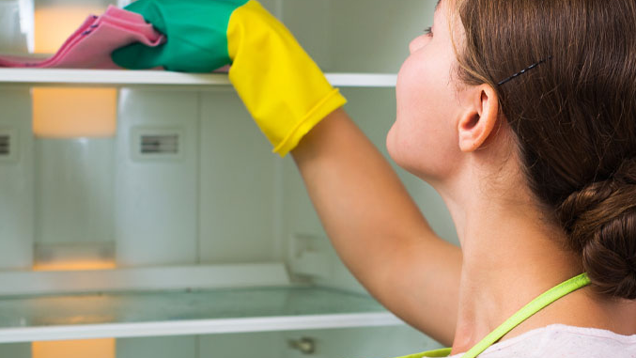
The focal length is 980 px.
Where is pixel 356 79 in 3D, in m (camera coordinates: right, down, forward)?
(0.05, -0.13, 1.26)

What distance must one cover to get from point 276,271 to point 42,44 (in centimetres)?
57

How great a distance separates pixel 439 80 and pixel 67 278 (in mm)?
1026

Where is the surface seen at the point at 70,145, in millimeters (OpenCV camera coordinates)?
(-431, -59, 1773)

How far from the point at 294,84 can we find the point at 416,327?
35 centimetres

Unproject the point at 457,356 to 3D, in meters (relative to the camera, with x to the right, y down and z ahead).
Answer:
(0.13, 0.16, 0.88)

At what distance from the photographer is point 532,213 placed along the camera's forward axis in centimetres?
85

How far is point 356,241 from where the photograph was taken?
4.14 feet

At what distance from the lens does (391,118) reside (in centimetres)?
156

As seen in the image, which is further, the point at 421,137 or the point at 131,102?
the point at 131,102

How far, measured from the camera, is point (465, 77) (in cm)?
85

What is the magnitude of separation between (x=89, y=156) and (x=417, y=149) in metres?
1.00

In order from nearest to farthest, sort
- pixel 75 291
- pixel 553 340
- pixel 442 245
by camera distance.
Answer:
1. pixel 553 340
2. pixel 442 245
3. pixel 75 291

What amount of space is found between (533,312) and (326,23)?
1.02m

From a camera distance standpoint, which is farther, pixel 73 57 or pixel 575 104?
pixel 73 57

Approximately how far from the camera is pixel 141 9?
4.23ft

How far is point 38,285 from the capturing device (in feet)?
5.58

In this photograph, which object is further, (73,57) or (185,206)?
(185,206)

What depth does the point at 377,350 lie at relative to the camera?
64.1 inches

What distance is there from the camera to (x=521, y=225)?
85 centimetres

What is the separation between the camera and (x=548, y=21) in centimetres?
79

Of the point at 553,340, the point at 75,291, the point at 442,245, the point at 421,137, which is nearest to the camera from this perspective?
the point at 553,340

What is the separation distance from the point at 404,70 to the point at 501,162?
140 mm
